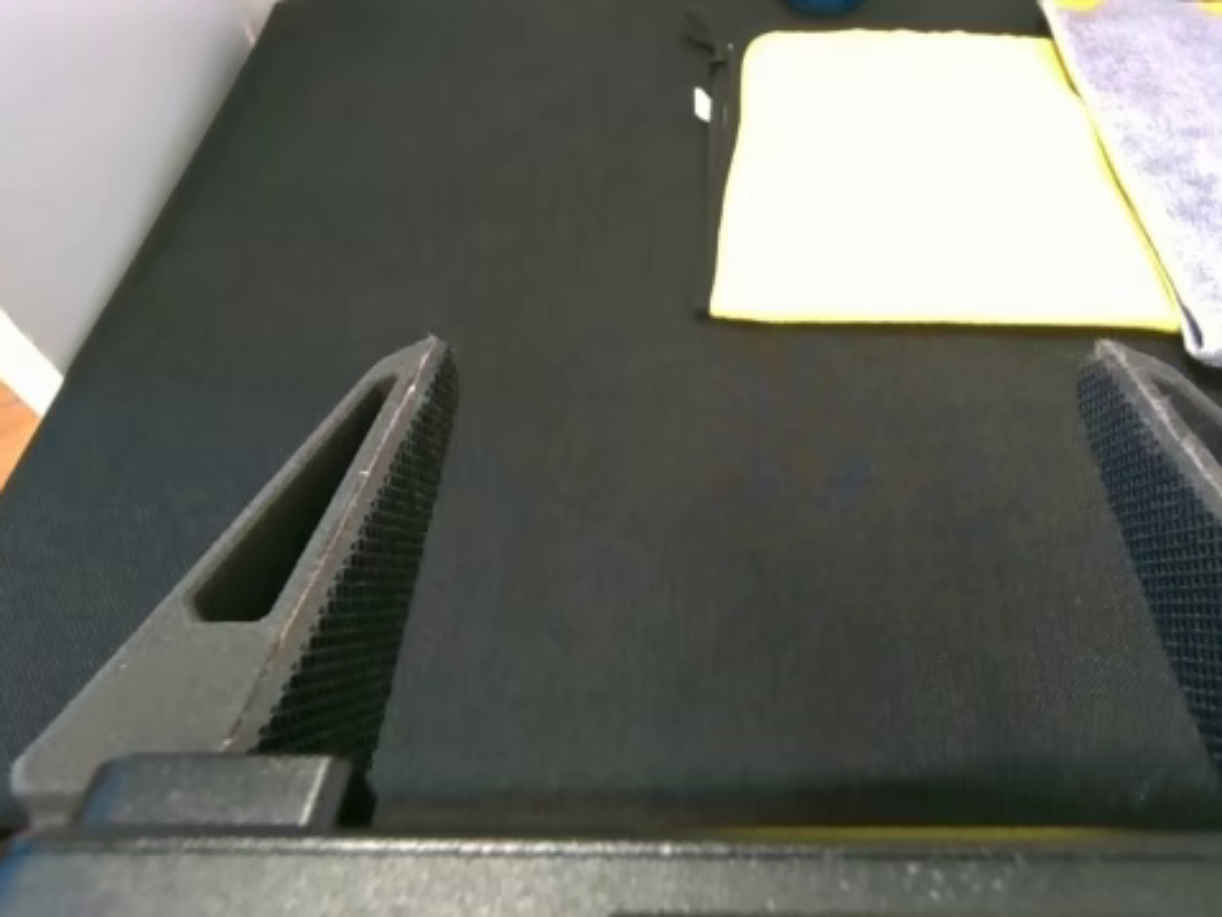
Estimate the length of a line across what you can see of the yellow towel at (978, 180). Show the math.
Actual span ≈ 22.1 cm
Opposite edges: (728, 173), (1115, 184)
Span in pixels = sqrt((1115 - 728)^2 + (184 - 173)^2) = 387 px
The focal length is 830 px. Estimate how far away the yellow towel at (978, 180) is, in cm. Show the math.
Distance = focal length * actual span / span in pixels = 830 * 22.1 / 387 = 47.4 cm
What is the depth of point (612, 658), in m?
0.304
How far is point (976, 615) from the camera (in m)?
0.316
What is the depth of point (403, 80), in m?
0.547
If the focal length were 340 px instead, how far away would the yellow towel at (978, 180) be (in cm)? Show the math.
Distance = focal length * actual span / span in pixels = 340 * 22.1 / 387 = 19.4 cm
